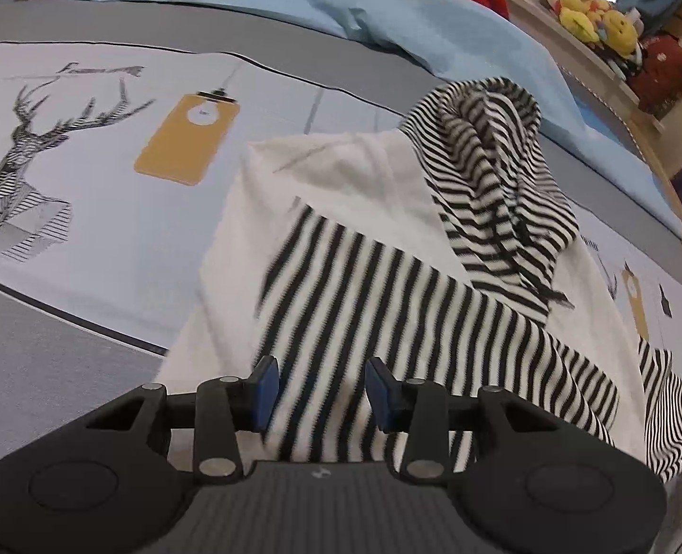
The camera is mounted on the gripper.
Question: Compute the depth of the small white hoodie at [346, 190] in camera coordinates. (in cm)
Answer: 28.7 centimeters

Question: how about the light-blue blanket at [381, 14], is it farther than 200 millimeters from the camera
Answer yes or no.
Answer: yes

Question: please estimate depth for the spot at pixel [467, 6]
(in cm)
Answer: 41.9 centimeters

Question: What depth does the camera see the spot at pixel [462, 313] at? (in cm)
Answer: 25.3 centimeters

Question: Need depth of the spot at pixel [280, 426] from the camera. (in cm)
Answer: 18.3 centimeters

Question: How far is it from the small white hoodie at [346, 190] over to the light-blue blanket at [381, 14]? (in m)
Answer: 0.352 meters

